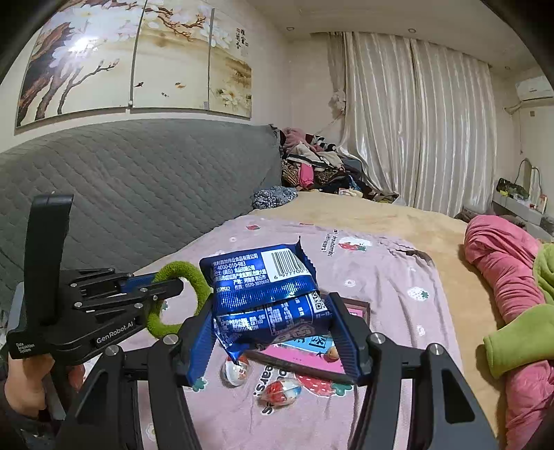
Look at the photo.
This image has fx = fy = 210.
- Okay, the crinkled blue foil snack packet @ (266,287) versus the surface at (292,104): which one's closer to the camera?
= crinkled blue foil snack packet @ (266,287)
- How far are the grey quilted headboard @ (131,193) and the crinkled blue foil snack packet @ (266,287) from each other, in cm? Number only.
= 81.0
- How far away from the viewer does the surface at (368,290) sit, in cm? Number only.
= 57.4
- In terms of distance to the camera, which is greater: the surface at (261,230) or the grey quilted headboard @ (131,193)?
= surface at (261,230)
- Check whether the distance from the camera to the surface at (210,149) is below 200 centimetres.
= Yes.
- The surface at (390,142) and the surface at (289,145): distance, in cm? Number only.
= 126.9
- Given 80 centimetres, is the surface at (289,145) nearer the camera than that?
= No.
